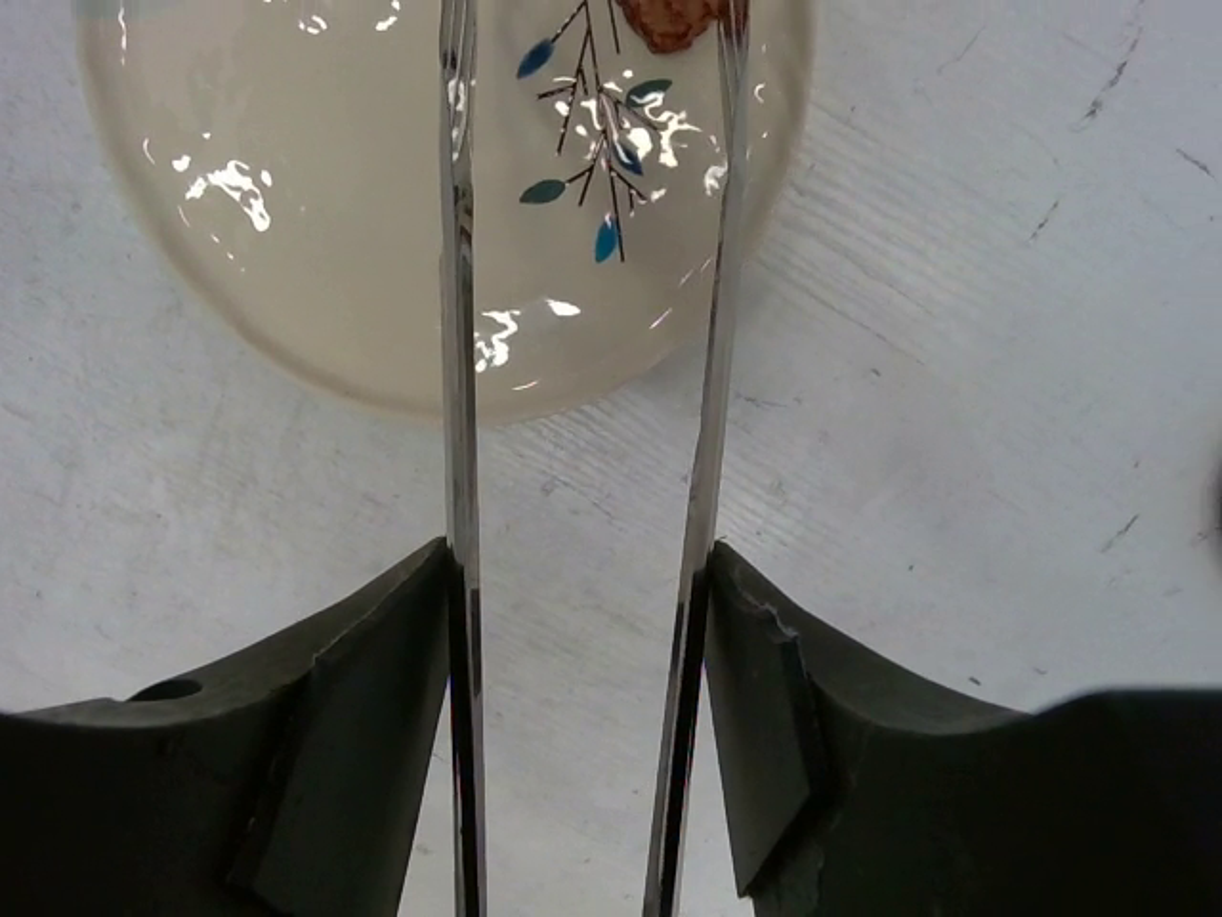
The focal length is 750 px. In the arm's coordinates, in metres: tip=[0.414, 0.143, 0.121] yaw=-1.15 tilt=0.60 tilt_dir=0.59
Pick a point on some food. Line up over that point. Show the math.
Food: pixel (669, 39)
Where the gripper would land: (629, 430)
Gap right in the picture ≈ 0.012 m
Gap up in the picture ≈ 0.112 m
Picture right, in the arm's axes = (cos(yaw), sin(yaw)) = (cos(-1.15), sin(-1.15)) = (0.408, -0.913)
Picture up, in the arm's axes = (-sin(yaw), cos(yaw)) = (0.913, 0.408)
Move = gap right × picture right + gap up × picture up = 0.012 × (0.408, -0.913) + 0.112 × (0.913, 0.408) = (0.107, 0.035) m
New position = tip + move = (0.414, 0.143) + (0.107, 0.035) = (0.521, 0.178) m
Distance to move = √(0.107² + 0.035²) = 0.113 m
Lined up before moving (within 0.02 m)? 0.113 ≥ 0.02, so no
